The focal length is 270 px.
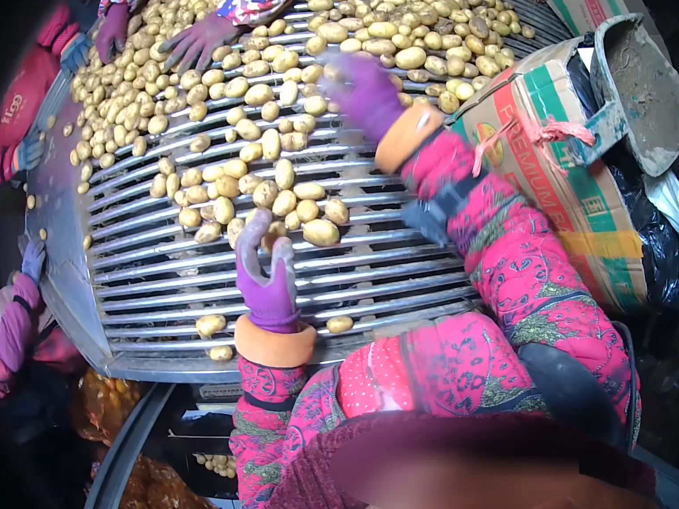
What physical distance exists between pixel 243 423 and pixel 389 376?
0.229 metres

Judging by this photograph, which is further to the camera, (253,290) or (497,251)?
(253,290)

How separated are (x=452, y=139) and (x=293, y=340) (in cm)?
29.9

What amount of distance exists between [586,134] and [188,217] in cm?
50.4

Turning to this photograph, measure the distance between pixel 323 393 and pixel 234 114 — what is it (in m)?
0.425

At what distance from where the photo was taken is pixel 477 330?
0.214m

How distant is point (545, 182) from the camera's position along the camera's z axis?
0.826ft

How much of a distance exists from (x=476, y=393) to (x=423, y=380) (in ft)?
0.190

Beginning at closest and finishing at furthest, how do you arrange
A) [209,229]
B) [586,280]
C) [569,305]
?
[569,305]
[586,280]
[209,229]

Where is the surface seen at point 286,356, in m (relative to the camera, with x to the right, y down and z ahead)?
(-0.064, 0.116, 0.295)

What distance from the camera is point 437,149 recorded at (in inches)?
10.92

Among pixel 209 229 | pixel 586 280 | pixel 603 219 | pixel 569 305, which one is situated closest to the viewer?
pixel 569 305

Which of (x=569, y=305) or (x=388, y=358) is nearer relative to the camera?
(x=569, y=305)

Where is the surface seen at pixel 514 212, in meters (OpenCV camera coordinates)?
(0.193, -0.048, 0.256)

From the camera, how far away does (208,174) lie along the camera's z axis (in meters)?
0.403

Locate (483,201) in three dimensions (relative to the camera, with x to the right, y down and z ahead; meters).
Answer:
(0.160, -0.061, 0.271)

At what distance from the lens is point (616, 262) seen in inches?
7.80

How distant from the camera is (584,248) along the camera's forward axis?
24.3cm

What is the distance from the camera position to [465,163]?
0.902 ft

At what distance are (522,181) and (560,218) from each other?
72 mm

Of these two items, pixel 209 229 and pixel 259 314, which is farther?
pixel 209 229

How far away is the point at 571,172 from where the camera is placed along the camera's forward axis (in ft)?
0.664

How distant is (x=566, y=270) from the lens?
7.56 inches
